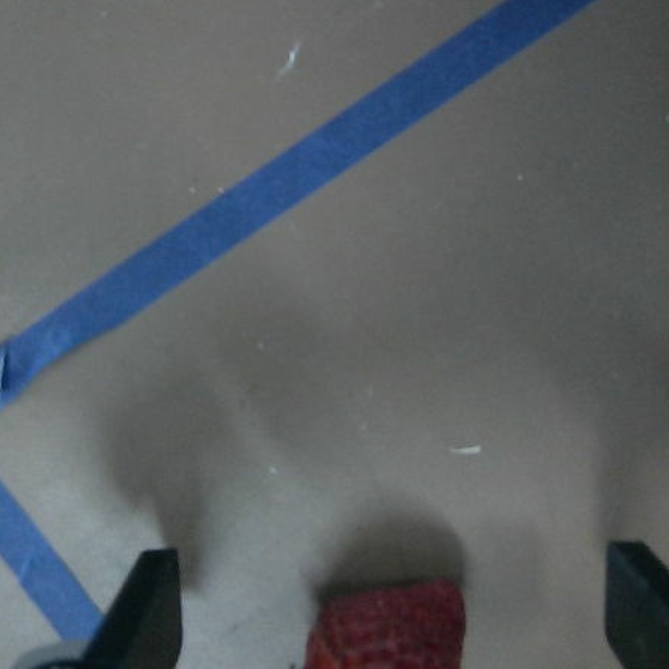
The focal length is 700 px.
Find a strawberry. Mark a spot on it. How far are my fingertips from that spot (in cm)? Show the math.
Where the fingertips would meet: pixel (388, 561), depth: about 16.0 cm
Strawberry: pixel (409, 627), depth: about 13.3 cm
Forward = object depth - fingertip depth = 13.3 - 16.0 = -2.7 cm
Right of the fingertips: about 0.2 cm
Down from the fingertips: about 0.3 cm
Distance = sqrt(forward^2 + right^2 + down^2) = sqrt((-2.7)^2 + 0.2^2 + 0.3^2) = 2.7 cm
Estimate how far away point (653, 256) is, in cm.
14.7
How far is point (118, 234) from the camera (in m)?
0.139
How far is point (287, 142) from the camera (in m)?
0.139
